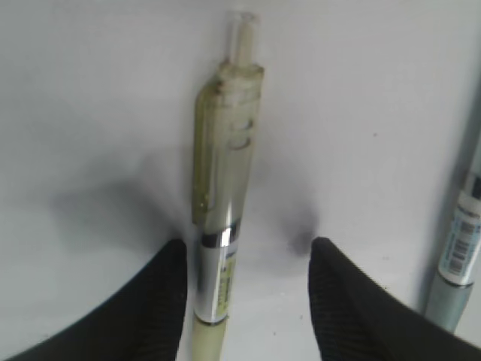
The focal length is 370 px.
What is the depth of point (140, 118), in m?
0.095
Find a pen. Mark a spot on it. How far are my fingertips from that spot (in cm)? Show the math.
Where the fingertips would meet: pixel (247, 266), depth ~ 12.0 cm
Pen: pixel (228, 101), depth ~ 8.8 cm
Ahead = object depth - fingertip depth = 8.8 - 12.0 = -3.2 cm
Right of the fingertips ~ -0.5 cm
Down from the fingertips ~ -4.8 cm
Straight-line distance = sqrt(ahead**2 + right**2 + down**2) = sqrt((-3.2)**2 + (-0.5)**2 + (-4.8)**2) = 5.8 cm
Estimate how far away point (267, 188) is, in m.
0.110
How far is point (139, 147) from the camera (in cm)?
9.9
